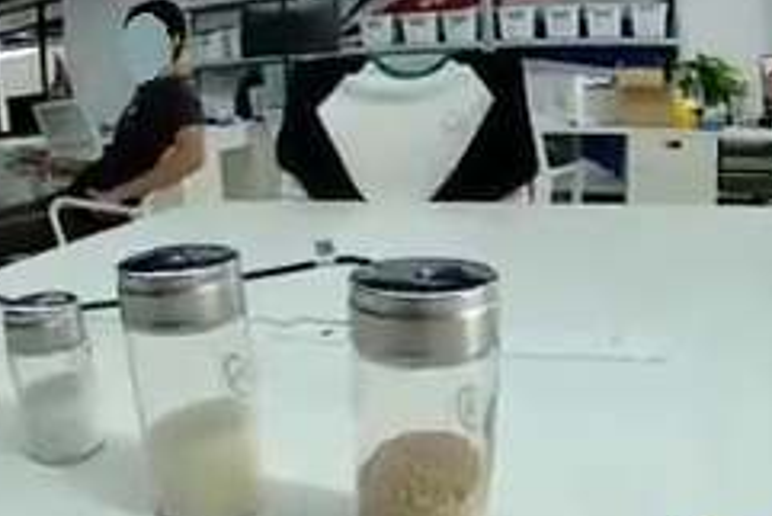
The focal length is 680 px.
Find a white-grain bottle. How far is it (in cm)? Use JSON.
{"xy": [197, 386], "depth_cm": 27.6}
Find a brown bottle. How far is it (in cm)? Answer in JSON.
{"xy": [421, 421], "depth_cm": 22.5}
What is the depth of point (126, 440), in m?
0.378
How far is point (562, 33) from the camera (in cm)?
452.6
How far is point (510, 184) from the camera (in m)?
1.119
